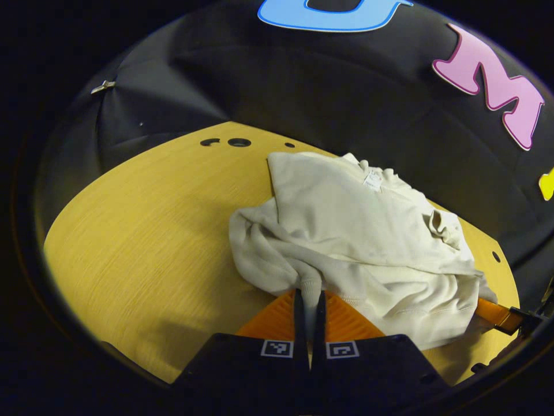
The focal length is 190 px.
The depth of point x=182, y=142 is 36.9 cm.
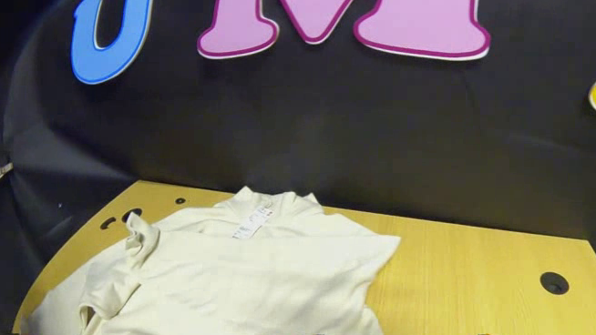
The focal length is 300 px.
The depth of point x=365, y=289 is 34.2 cm.
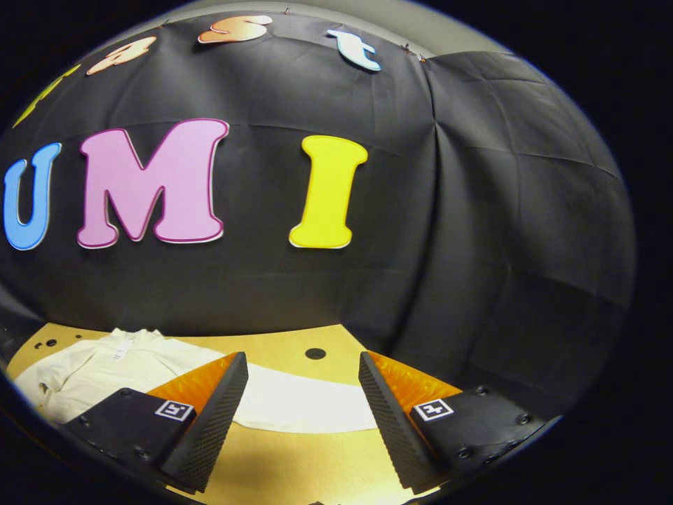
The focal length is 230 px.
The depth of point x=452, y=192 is 60.9 cm.
